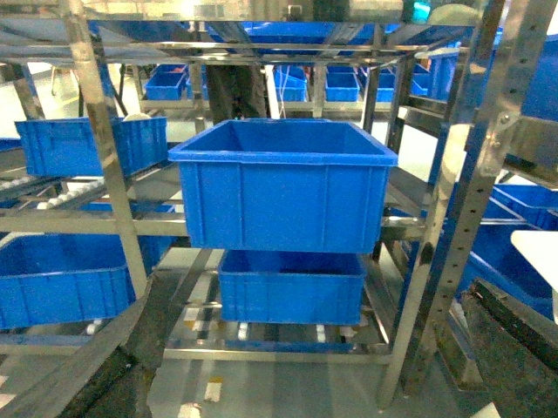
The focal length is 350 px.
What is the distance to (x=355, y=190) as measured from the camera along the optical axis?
55.1 cm

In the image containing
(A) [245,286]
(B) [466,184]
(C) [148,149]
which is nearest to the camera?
(B) [466,184]

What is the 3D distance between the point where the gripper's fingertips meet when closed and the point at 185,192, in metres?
0.502

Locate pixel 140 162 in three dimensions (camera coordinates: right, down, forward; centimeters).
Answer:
(-46.5, -17.6, 114.0)

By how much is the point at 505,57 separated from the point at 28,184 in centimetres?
122.4

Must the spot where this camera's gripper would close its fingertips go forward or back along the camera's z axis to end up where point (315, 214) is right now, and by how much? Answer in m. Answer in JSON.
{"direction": "forward", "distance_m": 0.469}

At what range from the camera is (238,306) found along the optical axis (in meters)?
1.016

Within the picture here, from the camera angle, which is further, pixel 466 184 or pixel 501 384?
pixel 466 184

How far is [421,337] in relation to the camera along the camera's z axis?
0.955 meters

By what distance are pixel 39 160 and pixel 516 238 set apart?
3.985 ft

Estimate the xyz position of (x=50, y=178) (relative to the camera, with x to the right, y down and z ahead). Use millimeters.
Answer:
(-741, -120, 1114)

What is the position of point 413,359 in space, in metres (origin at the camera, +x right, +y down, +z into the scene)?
(0.369, 0.410, 1.005)

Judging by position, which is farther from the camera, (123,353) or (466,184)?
(466,184)

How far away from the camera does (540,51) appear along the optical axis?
59.5 centimetres

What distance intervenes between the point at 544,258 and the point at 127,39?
911 millimetres

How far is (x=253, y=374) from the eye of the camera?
117.9 centimetres

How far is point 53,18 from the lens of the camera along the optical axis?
22.92 inches

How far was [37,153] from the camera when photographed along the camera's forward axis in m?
1.027

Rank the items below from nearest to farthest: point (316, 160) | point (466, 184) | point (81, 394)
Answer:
point (81, 394)
point (316, 160)
point (466, 184)

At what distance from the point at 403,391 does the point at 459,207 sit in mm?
677

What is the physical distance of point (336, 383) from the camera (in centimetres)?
115.2

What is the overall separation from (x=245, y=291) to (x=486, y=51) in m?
0.779

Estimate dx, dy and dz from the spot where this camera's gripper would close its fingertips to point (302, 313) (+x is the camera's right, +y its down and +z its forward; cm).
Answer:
(4.1, 26.0, 92.1)

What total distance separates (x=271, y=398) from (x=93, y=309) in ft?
1.963

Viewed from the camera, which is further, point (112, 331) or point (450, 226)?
point (450, 226)

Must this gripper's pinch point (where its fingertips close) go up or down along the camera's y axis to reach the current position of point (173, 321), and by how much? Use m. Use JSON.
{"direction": "down", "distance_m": 0.299}

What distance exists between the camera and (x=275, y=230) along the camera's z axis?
58.4 centimetres
